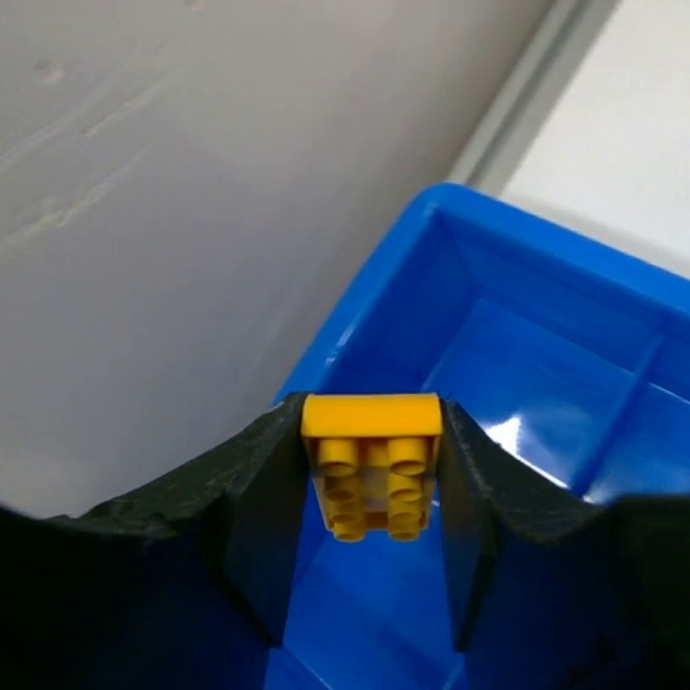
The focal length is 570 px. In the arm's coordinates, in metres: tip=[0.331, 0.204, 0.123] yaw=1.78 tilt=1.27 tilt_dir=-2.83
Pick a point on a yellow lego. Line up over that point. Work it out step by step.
Yellow lego: at (370, 473)
Spot straight below the gripper: (370, 413)
Gap right in the picture ≈ 0.003 m
Gap up in the picture ≈ -0.017 m
Picture right, in the arm's axes = (cos(yaw), sin(yaw)) = (cos(1.78), sin(1.78)) = (-0.208, 0.978)
Picture up, in the arm's axes = (-sin(yaw), cos(yaw)) = (-0.978, -0.208)
Move = gap right × picture right + gap up × picture up = 0.003 × (-0.208, 0.978) + (-0.017) × (-0.978, -0.208) = (0.016, 0.006) m
Target = tip + move = (0.331, 0.204) + (0.016, 0.006) = (0.347, 0.210) m
Distance to move = √(0.016² + 0.006²) = 0.017 m
Lined up before moving (within 0.02 m)? 0.017 < 0.02, so yes
